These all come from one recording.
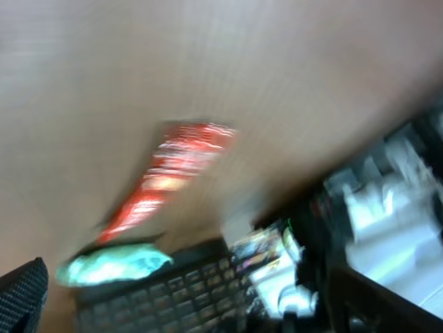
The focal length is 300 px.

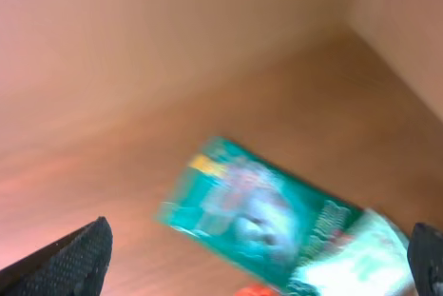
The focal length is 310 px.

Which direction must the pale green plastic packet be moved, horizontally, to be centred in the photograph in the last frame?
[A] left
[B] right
[A] left
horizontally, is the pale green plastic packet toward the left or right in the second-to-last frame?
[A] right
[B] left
[B] left
